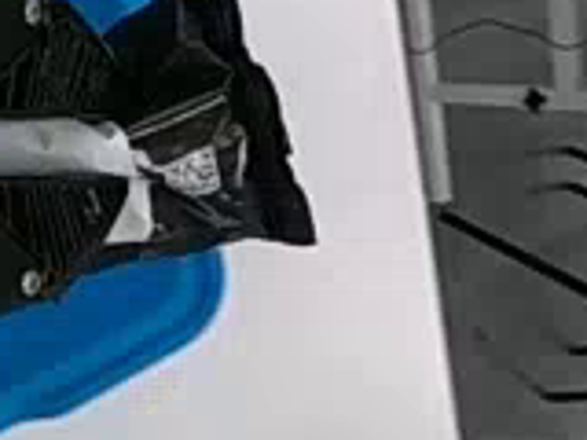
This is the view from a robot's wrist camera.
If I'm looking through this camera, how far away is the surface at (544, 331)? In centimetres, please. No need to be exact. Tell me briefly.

198 cm from the camera.

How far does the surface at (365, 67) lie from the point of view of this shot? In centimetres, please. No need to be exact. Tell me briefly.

About 44 cm from the camera.

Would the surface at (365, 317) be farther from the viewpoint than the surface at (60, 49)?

Yes.

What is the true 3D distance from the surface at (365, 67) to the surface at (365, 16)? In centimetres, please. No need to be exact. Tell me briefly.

Roughly 3 cm in a straight line.

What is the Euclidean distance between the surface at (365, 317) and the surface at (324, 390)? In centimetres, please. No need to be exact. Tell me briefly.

Around 5 cm, point to point.

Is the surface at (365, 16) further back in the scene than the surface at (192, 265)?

Yes.

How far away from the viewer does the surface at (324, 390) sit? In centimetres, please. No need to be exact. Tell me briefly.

Roughly 47 cm from the viewpoint.

